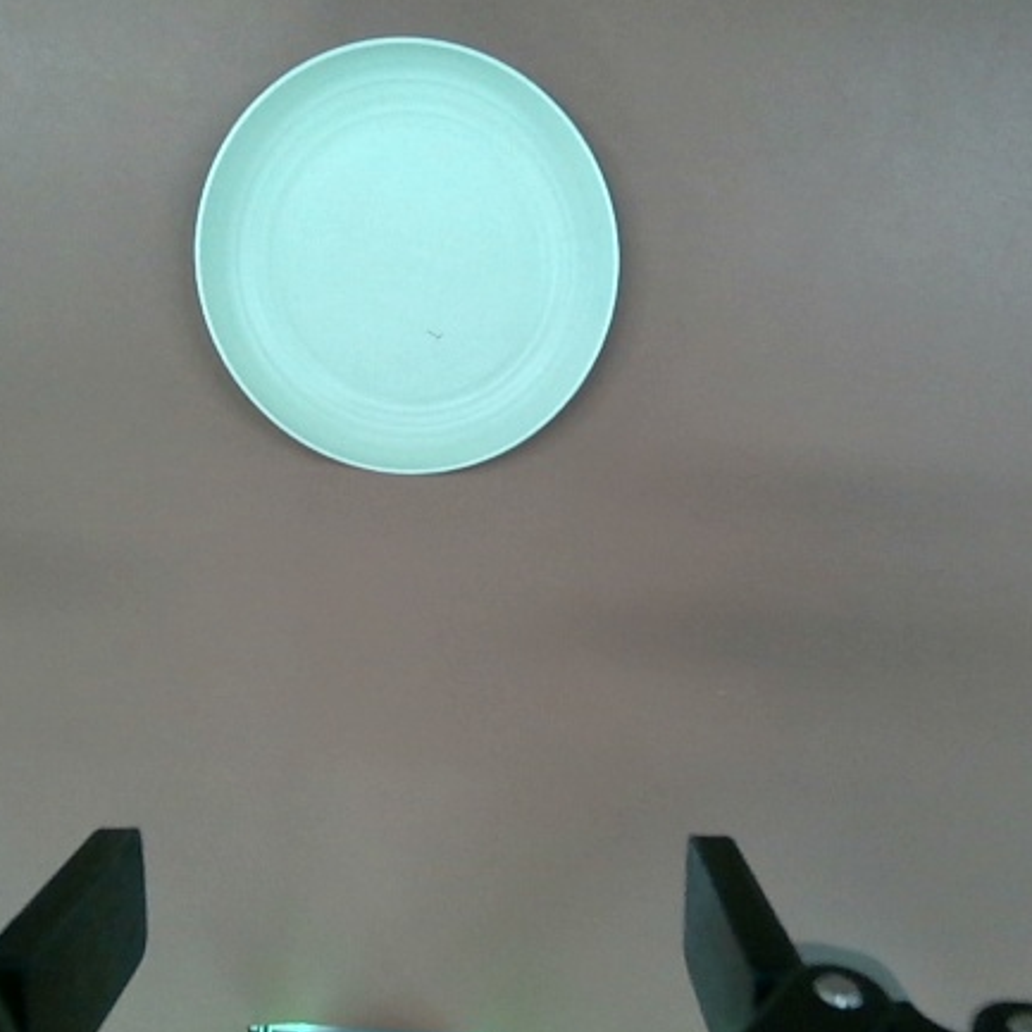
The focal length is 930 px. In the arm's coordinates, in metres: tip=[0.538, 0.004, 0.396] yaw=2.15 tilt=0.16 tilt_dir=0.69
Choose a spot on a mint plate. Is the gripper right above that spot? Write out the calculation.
Mint plate: pixel (408, 253)
Spot straight below the gripper: (447, 443)
Offset right in the picture ~ -0.019 m
Offset up in the picture ~ 0.104 m
Picture right, in the arm's axes = (cos(yaw), sin(yaw)) = (cos(2.15), sin(2.15)) = (-0.547, 0.837)
Picture up, in the arm's axes = (-sin(yaw), cos(yaw)) = (-0.837, -0.547)
Move = offset right * picture right + offset up * picture up = -0.019 * (-0.547, 0.837) + 0.104 * (-0.837, -0.547) = (-0.077, -0.073) m
New position = tip + move = (0.538, 0.004) + (-0.077, -0.073) = (0.461, -0.069) m
Length of the move = sqrt((-0.077)**2 + (-0.073)**2) = 0.106 m
Lined up (within 0.02 m)? 0.106 >= 0.02, so no
